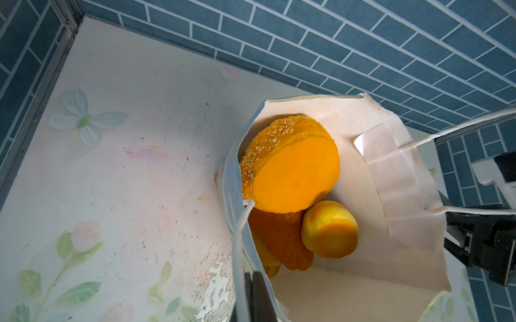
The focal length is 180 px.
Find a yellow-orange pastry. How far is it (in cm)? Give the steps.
Pixel: (291, 163)
Opposite edges: (283, 118), (295, 211)
Size in pixels = √((295 - 283)² + (211 - 118)²) = 94 px
True size ≈ 9.2 cm
Distance from the camera = focal length × true size / size in pixels = 180 × 9.2 / 94 = 17.6 cm
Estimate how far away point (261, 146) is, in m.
0.15
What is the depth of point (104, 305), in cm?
28.4
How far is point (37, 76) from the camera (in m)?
0.36
